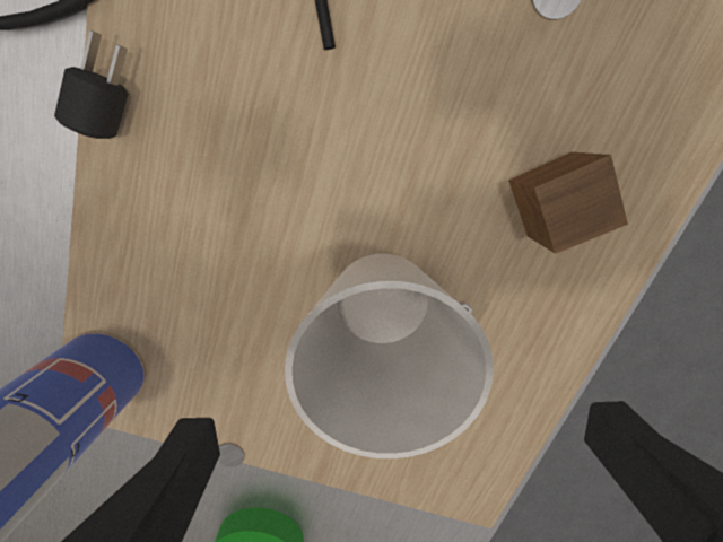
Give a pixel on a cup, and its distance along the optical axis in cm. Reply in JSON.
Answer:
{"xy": [388, 363], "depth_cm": 22.4}

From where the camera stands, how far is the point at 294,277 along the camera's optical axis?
231 millimetres

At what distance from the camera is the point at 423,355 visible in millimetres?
216

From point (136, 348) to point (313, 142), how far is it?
177 mm

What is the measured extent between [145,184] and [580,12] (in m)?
0.242

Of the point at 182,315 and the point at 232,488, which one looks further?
the point at 232,488

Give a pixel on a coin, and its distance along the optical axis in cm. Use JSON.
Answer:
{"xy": [231, 454], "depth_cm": 27.5}

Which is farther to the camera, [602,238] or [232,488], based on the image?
[232,488]

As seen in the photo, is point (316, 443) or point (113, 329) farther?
point (316, 443)

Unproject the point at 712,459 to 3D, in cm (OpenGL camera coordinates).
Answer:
(127.1, -68.2, -137.6)

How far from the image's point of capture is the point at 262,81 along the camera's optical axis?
7.70 inches

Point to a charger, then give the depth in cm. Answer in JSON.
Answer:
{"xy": [93, 95], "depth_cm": 17.6}

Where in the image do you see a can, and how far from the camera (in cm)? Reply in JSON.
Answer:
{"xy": [59, 417], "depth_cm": 18.6}

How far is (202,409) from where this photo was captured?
265 mm

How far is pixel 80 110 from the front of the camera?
177mm

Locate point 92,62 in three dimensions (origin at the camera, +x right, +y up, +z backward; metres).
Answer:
(-0.130, 0.100, -0.183)

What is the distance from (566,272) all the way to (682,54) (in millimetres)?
121

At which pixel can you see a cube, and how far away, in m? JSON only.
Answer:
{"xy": [569, 200], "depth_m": 0.178}

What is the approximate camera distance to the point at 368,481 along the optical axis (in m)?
0.284

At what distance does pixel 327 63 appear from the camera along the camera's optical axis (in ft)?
0.631

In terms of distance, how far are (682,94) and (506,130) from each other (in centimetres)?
8.9

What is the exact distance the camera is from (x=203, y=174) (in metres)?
0.212
